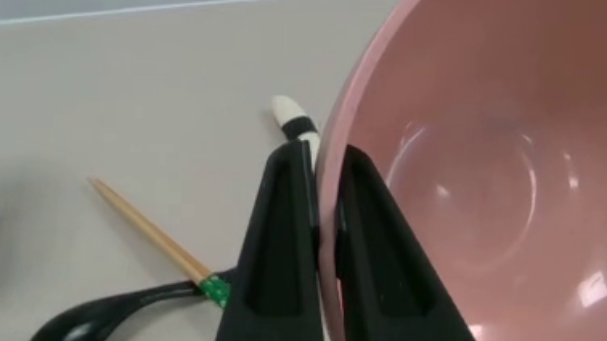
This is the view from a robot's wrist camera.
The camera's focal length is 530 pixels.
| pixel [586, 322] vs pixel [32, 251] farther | pixel [32, 251] |
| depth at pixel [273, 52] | 26 in |
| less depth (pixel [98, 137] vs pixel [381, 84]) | pixel [381, 84] |
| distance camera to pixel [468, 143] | 7 in |
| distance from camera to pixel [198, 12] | 30 in |
